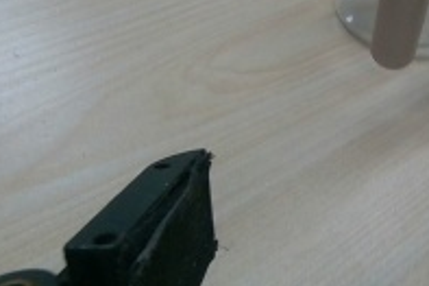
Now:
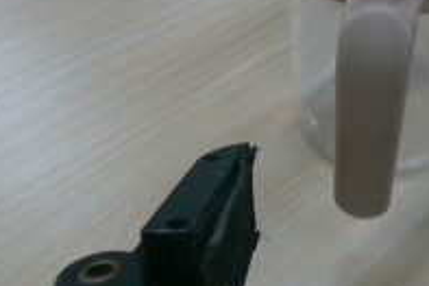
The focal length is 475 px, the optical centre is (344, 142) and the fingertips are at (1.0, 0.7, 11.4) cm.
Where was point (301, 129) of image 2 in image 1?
[338, 19]
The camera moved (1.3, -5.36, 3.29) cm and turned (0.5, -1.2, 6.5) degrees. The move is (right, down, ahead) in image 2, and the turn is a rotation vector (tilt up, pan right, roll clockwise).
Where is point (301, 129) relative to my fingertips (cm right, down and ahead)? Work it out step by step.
Match in image 1: (338, 19)
Lens distortion: small
Corrected for the turn = (338, 19) rotated by (-0.5, 1.2, -6.5) degrees = (334, 24)
Shift in y = 24 - 129 = -105 px
Pixels from centre = 24 - 142 = -118 px
Depth = (focal length · move down - pixels from centre · move ahead) / shift = (475 · (-5.36) - (-118) · 3.29) / (-105) = (-2546 - (-388.22)) / (-105) = -2157.78 / (-105) = 20.6 cm
Right of the camera = (x - centre x) · depth / focal length = (301 - 344) · 20.6 / 475 = -1.9 cm
Down from the camera = (y - centre y) · depth / focal length = (129 - 142) · 20.6 / 475 = -0.6 cm
From the fingertips = (right, down, depth) - fingertips = (-1.9, -0.6, 20.6) - (1.0, 0.7, 11.4) = (-2.9, -1.3, 9.2) cm
Would the fingertips close on that exact spot? no
